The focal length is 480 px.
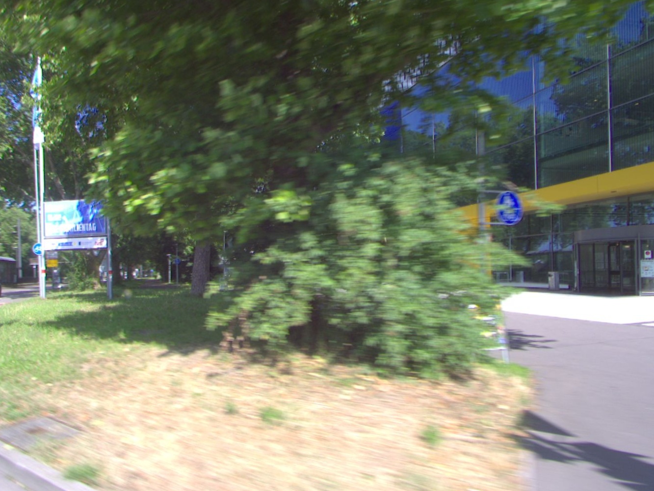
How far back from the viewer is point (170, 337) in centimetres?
862

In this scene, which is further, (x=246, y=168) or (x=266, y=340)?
(x=246, y=168)

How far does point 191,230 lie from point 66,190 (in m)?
34.8

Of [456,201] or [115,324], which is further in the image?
[115,324]

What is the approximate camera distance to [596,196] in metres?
23.4

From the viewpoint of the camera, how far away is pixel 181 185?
18.3 ft

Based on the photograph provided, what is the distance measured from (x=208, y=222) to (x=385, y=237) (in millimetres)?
2527

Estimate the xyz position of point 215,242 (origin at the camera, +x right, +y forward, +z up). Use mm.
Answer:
(-1671, 7046, 50)

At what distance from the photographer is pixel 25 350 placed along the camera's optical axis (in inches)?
296

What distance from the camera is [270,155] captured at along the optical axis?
6.27m

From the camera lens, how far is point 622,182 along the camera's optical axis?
21.3 metres

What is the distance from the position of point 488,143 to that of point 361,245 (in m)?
2.59

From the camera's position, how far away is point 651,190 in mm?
22185

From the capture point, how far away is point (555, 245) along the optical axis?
27.8 m

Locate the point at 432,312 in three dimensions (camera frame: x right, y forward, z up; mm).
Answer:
(1094, 5168, -674)

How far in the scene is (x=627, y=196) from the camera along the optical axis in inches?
945

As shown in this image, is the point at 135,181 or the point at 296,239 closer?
the point at 296,239

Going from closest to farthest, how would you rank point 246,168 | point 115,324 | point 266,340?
point 266,340 < point 246,168 < point 115,324

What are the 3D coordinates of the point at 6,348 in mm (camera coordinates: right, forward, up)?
(-5522, 7706, -1702)

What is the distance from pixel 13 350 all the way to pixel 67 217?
590 inches

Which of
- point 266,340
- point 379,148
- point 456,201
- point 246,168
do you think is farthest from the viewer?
point 456,201

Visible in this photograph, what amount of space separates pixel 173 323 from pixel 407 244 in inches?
312

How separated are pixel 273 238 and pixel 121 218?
2652 mm
